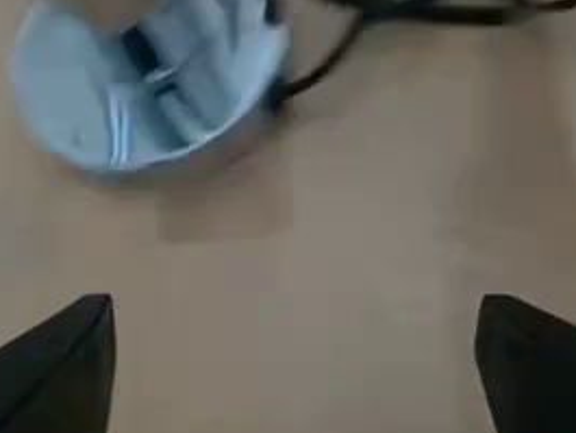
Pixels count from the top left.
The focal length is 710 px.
the spot at pixel (316,11) z distance from camera - 10 inches
the spot at pixel (266,401) vs the spot at pixel (564,418) farther - the spot at pixel (266,401)
estimated depth of the spot at pixel (38,175) - 10 inches
front-most of the spot at pixel (201,416), the spot at pixel (522,394) - the spot at pixel (522,394)
the spot at pixel (229,277) depth - 9 inches
the spot at pixel (38,175)–the spot at pixel (316,11) distance - 5 inches
measured distance the spot at pixel (564,418) to the spot at pixel (266,401) - 5 inches
true distance the spot at pixel (229,277) to the spot at pixel (522,394) - 5 inches
